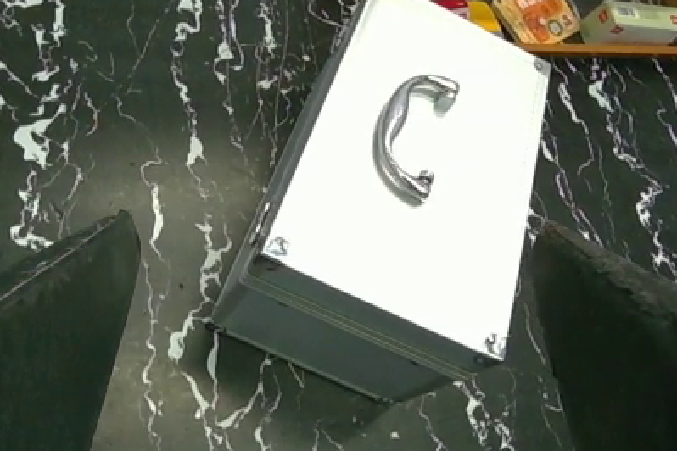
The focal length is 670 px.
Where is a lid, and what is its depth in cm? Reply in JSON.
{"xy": [436, 260], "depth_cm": 40.1}
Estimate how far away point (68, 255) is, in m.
0.11
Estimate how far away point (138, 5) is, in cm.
60.7
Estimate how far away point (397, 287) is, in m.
0.38
